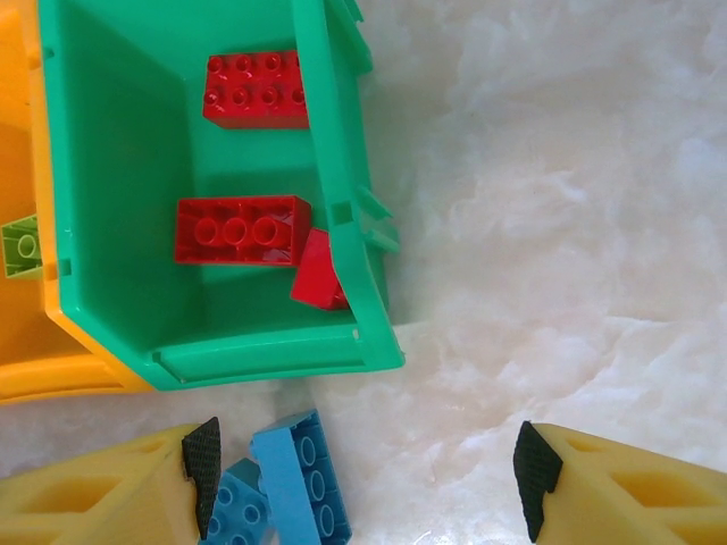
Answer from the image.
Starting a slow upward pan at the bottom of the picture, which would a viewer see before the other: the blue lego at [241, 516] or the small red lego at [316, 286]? the blue lego
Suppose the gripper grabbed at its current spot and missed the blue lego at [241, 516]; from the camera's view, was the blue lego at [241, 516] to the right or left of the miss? left
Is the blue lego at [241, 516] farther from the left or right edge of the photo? right
